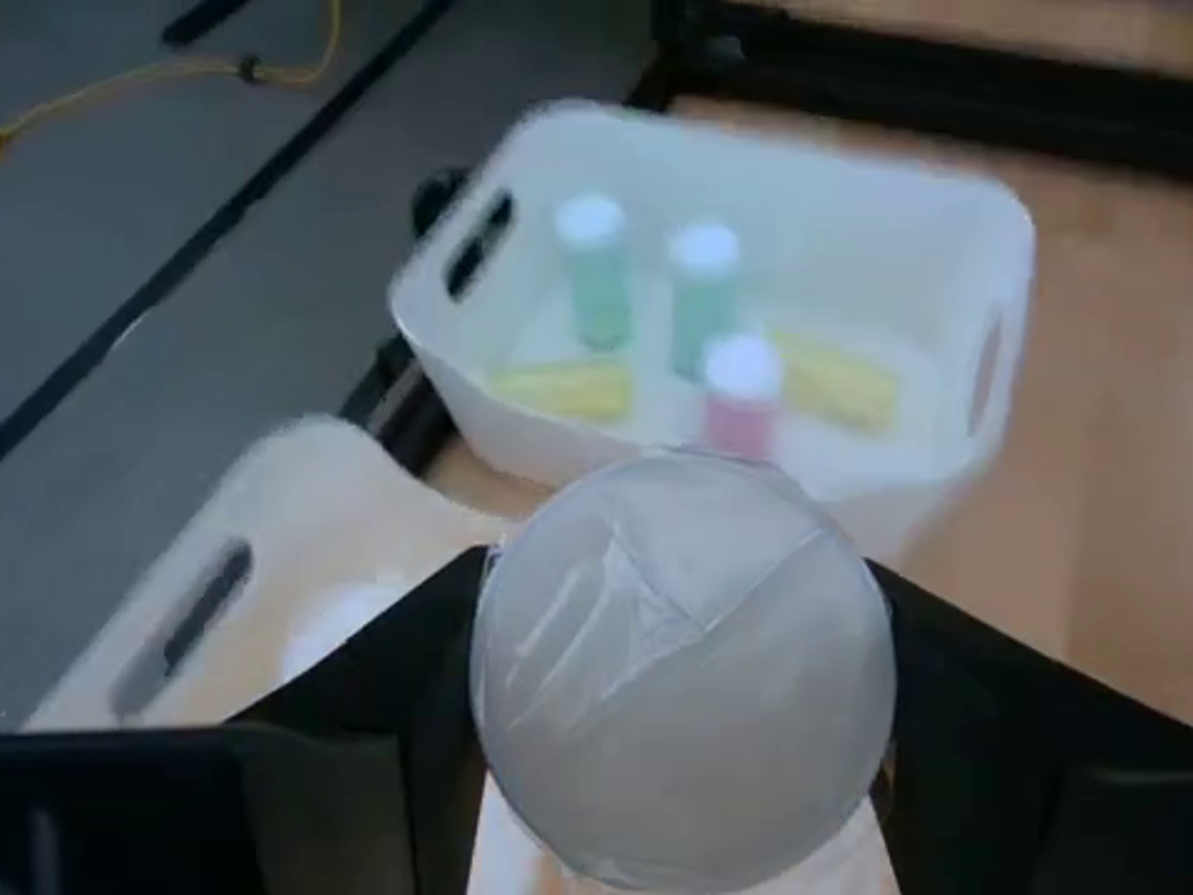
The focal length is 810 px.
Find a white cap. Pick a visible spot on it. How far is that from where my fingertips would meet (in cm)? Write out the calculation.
Where the fingertips would meet: pixel (683, 596), depth ≈ 11.0 cm
White cap: pixel (741, 369), depth ≈ 26.2 cm
Ahead = object depth − fingertip depth = 26.2 − 11.0 = 15.2 cm
Right of the fingertips ≈ 3.3 cm
Down from the fingertips ≈ -4.7 cm
Straight-line distance = √(ahead² + right² + down²) = √(15.2² + 3.3² + (-4.7)²) = 16.2 cm
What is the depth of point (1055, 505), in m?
0.294
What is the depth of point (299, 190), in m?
1.536
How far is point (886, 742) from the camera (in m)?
0.083
